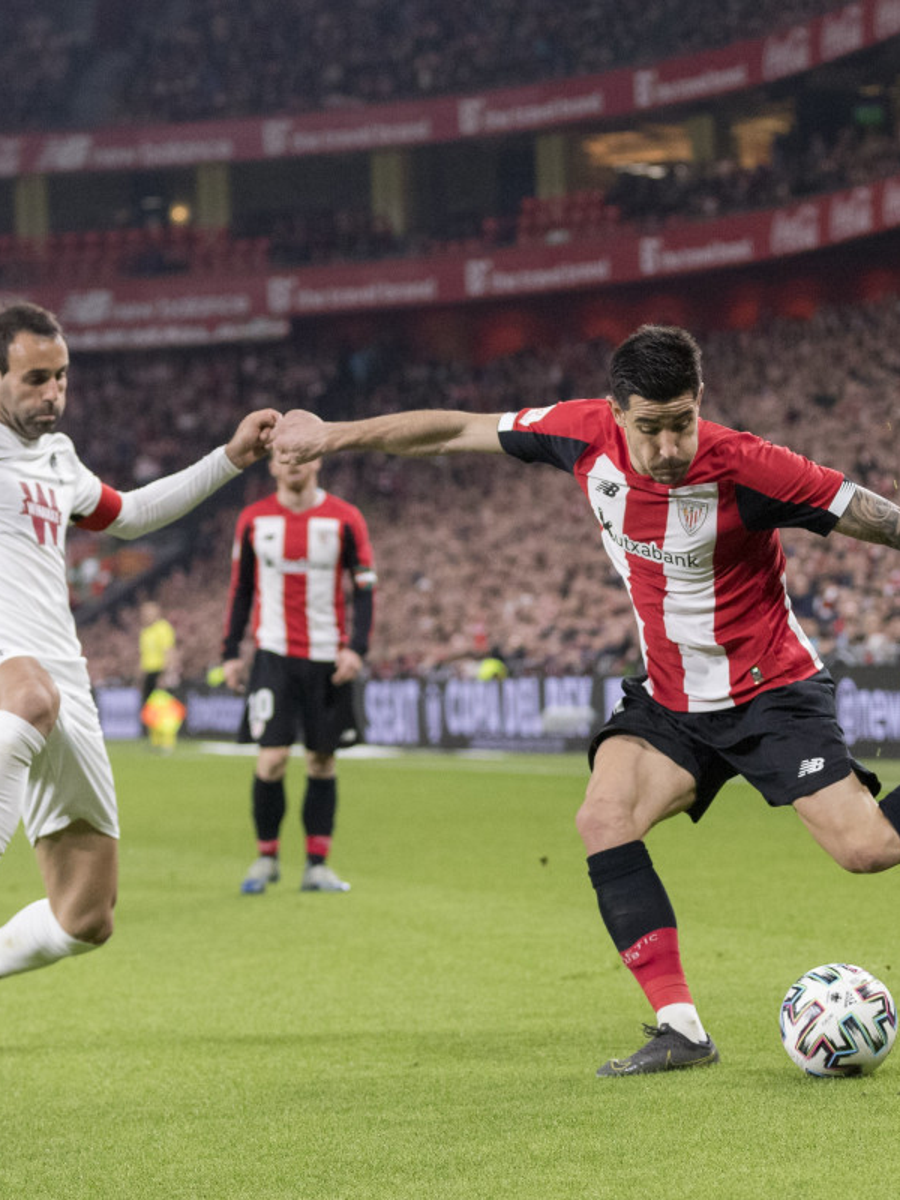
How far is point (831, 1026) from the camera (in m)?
4.969
